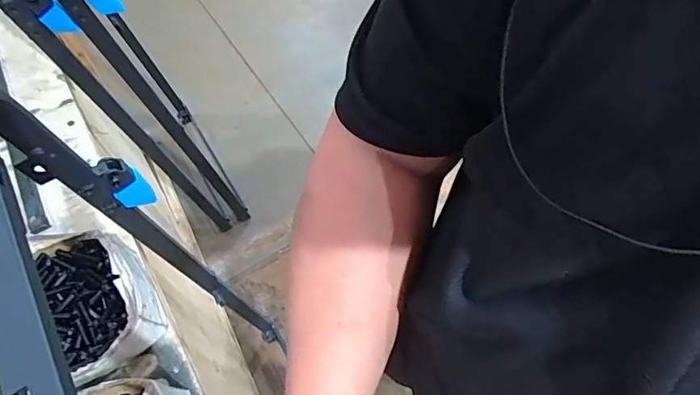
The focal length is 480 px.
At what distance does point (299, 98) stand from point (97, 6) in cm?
124.5

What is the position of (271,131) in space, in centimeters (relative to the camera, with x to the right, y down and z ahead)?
(-30.0, -25.3, 185.6)

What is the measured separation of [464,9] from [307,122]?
1.829 m

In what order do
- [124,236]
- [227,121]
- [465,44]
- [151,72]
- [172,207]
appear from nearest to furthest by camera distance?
[465,44]
[124,236]
[172,207]
[151,72]
[227,121]

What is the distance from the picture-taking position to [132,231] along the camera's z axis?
66.0cm

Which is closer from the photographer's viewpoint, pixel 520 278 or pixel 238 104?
pixel 520 278

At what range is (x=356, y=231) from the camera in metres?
0.325

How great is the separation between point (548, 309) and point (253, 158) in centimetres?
162.9

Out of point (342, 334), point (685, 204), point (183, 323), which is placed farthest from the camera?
point (183, 323)

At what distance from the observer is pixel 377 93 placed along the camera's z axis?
28.5 cm

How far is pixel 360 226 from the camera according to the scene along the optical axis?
326 millimetres

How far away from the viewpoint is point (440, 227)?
32.5 centimetres

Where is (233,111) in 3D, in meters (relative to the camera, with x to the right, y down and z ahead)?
(-0.458, -0.337, 1.893)

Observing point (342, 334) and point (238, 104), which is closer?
point (342, 334)

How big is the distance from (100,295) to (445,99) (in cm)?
48.6

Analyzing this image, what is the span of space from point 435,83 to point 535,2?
0.077 meters

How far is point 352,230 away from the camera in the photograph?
1.066 ft

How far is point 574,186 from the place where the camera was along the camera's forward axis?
0.180 meters

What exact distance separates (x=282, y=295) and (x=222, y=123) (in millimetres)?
761

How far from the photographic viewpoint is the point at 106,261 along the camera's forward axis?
569 mm

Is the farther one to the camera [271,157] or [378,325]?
[271,157]

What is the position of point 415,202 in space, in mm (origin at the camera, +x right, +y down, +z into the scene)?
(46, 4, 336)

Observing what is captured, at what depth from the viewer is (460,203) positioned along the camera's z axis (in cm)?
29.0
